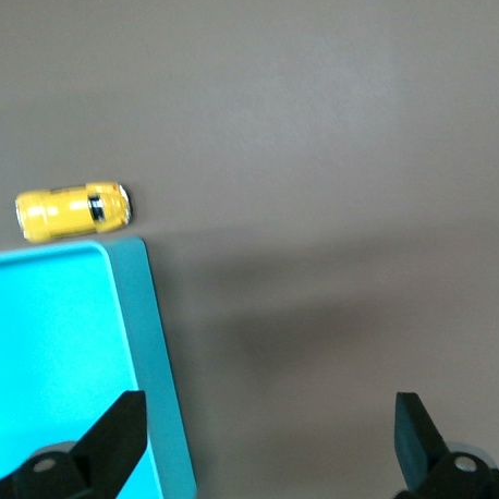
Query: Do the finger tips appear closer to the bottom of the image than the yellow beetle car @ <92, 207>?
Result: Yes
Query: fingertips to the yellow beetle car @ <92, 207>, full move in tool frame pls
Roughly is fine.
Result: Left 0.19 metres, then up 0.07 metres, then forward 0.24 metres
